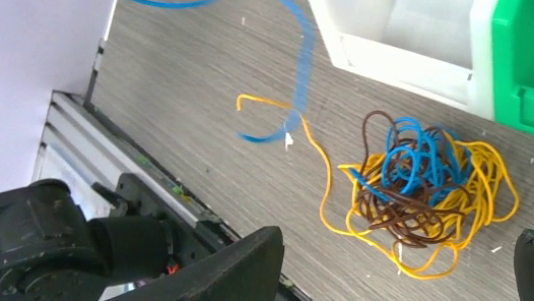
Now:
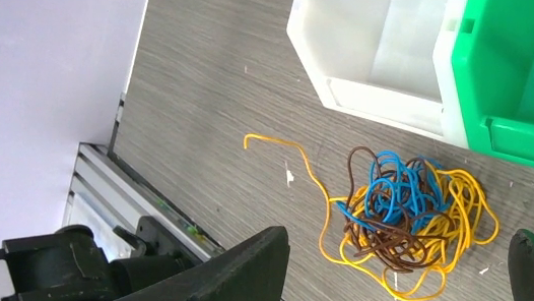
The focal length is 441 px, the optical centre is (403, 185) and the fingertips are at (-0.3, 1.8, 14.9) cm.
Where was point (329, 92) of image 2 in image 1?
[341, 49]
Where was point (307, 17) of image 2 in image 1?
out of view
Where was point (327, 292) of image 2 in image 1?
[325, 263]
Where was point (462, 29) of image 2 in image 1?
out of view
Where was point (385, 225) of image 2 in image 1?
[402, 196]
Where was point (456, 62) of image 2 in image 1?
[496, 24]
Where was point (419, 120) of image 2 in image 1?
[441, 86]
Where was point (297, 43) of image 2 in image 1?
out of view
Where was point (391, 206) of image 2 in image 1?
[411, 177]
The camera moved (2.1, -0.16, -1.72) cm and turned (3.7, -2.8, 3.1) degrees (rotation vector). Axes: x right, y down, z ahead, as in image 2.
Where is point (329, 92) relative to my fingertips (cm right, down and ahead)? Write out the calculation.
Same point in image 1: (341, 49)
Lens distortion: small
With the camera's turn undone = (341, 49) rotated by (-3.7, 2.8, -3.1) degrees = (357, 83)
Parallax in x = 357 − 329 = 28 px
Pixels from centre = 357 − 403 = -46 px
Depth = (focal length × move right − pixels from centre × move ahead) / parallax = (441 × 2.1 − (-46) × (-1.72)) / 28 = (926.1 − 79.12) / 28 = 846.98 / 28 = 30.2 cm
Right of the camera = (x − centre x) × depth / focal length = (329 − 403) × 30.2 / 441 = -5.1 cm
Down from the camera = (y − centre y) × depth / focal length = (92 − 185) × 30.2 / 441 = -6.4 cm
From the fingertips = (right, down, depth) − fingertips = (-5.1, -6.4, 30.2) − (-0.3, 1.8, 14.9) = (-4.8, -8.2, 15.3) cm
Between the fingers? no
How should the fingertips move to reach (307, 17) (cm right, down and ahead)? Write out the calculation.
Same point in image 1: out of view, so can't triangulate
Depth by eye ≈ 27.3 cm
Right of the camera = (x − centre x) × depth / focal length = (307 − 403) × 27.3 / 441 = -5.9 cm
Down from the camera = (y − centre y) × depth / focal length = (17 − 185) × 27.3 / 441 = -10.4 cm
From the fingertips = (right, down, depth) − fingertips = (-5.9, -10.4, 27.3) − (-0.3, 1.8, 14.9) = (-5.6, -12.2, 12.4) cm
Between the fingers? no
